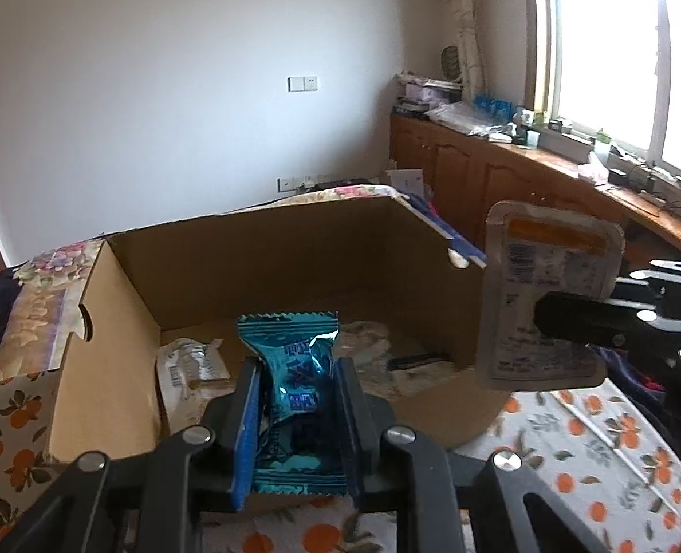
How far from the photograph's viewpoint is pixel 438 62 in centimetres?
201.5

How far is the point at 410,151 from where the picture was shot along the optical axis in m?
2.027

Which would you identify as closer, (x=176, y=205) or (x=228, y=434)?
(x=228, y=434)

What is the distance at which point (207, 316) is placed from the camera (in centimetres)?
36.3

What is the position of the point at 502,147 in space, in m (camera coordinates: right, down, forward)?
(0.747, -0.579, 1.407)

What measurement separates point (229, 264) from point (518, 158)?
1433mm

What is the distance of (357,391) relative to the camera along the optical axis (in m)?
0.099

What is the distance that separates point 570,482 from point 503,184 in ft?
4.868

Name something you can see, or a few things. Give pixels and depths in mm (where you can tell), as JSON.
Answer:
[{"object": "orange-print cloth", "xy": [589, 448]}, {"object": "teal foil snack packet", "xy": [290, 362], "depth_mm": 116}, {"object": "cardboard box", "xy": [121, 334], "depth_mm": 247}]

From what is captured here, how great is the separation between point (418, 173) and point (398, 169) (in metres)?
0.225

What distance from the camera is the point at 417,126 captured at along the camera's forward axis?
1904mm

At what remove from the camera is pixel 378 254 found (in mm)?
405

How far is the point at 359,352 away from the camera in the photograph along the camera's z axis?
1.068 ft

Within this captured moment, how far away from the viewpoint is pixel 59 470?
0.106 metres

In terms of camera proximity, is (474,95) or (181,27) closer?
(181,27)

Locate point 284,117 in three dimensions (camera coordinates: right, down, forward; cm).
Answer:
(-30.0, -90.3, 183.0)

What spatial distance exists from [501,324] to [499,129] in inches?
68.54

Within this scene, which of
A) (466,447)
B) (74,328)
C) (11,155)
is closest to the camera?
(466,447)
